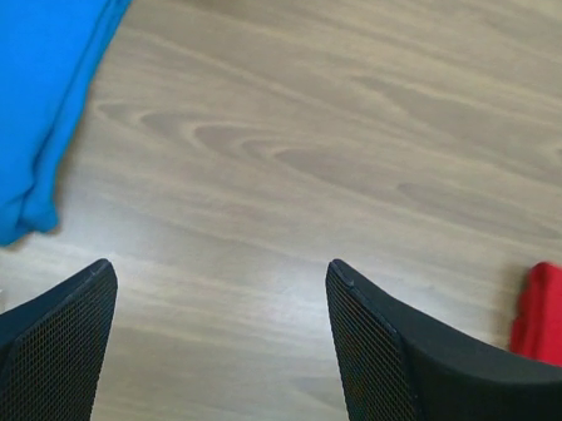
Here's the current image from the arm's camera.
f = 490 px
pixel x=508, y=11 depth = 436mm
viewer distance to pixel x=18, y=44 = 273mm
pixel x=269, y=376 distance from viewpoint = 310mm
pixel x=380, y=207 z distance from camera = 359mm
pixel x=164, y=204 camera depth = 309mm
